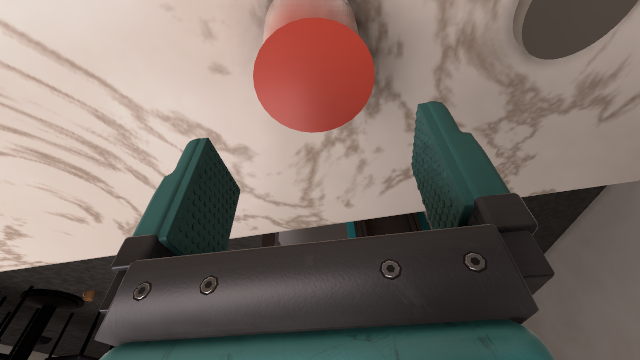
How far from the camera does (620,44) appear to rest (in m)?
0.264

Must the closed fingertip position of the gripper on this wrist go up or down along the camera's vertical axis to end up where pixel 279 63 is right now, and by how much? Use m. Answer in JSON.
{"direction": "up", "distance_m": 0.060}

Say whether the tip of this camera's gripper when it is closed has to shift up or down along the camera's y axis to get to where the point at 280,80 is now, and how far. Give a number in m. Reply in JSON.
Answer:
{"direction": "up", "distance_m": 0.052}

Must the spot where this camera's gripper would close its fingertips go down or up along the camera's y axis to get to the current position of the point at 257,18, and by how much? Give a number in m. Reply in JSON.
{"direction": "up", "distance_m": 0.123}

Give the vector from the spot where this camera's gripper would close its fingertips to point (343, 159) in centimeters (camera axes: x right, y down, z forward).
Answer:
(3.2, -1.4, 22.6)

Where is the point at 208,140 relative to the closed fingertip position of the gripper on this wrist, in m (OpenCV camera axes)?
(-0.048, -0.005, -0.009)

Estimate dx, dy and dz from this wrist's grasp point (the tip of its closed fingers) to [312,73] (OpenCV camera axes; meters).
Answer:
(-0.003, -0.056, 0.046)

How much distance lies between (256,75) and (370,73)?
7.4 centimetres

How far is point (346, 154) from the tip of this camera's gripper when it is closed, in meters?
0.224

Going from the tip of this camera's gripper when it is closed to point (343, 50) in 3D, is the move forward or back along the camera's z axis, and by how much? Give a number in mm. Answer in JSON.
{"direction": "forward", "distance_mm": 36}

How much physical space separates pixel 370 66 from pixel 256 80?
2.92 inches

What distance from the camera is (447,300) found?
5.5 cm

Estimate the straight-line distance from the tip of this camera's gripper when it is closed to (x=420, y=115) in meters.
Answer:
0.049

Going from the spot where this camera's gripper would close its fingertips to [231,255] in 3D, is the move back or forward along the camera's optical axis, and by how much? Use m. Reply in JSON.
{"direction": "back", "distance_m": 0.060}

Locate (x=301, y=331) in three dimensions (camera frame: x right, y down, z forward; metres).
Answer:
(-0.004, 0.032, 0.059)

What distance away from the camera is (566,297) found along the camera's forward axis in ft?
8.102

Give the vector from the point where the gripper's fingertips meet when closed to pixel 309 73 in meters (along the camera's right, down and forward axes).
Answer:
(-0.005, -0.056, 0.046)

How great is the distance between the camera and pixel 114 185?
37.0cm

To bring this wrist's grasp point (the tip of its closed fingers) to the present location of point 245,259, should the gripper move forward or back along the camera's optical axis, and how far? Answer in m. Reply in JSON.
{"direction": "back", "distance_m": 0.062}

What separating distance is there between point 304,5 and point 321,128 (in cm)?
8.1
